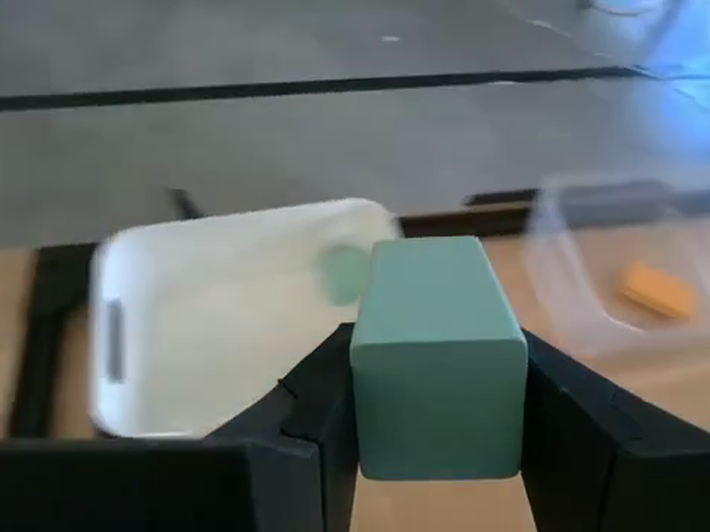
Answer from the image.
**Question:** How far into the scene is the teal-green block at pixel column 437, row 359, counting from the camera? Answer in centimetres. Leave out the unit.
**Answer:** 7.9

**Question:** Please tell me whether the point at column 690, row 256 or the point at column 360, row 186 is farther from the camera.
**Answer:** point at column 360, row 186

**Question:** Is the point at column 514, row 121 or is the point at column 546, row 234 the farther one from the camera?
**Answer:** point at column 514, row 121

